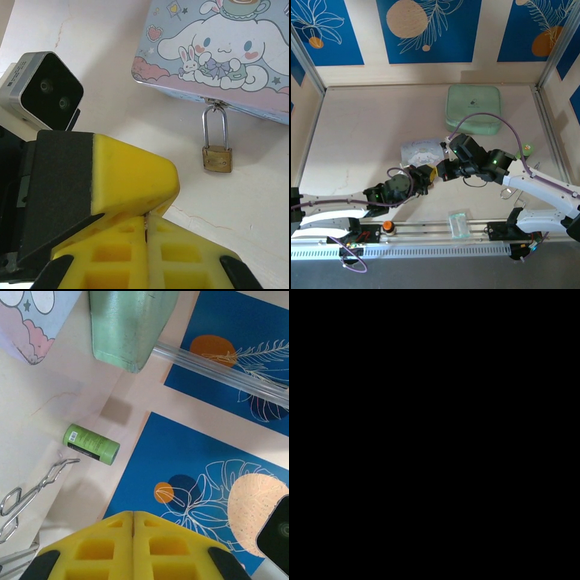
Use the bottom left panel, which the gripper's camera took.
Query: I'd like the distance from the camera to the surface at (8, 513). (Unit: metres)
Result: 0.357 m
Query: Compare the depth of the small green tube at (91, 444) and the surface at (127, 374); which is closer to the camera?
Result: the small green tube at (91, 444)
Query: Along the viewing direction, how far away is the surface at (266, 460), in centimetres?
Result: 77.8 cm
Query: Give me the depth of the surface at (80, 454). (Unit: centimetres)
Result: 70.9 cm
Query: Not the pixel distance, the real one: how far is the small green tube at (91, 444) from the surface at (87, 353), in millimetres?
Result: 170 mm
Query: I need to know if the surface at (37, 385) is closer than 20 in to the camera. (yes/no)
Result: yes
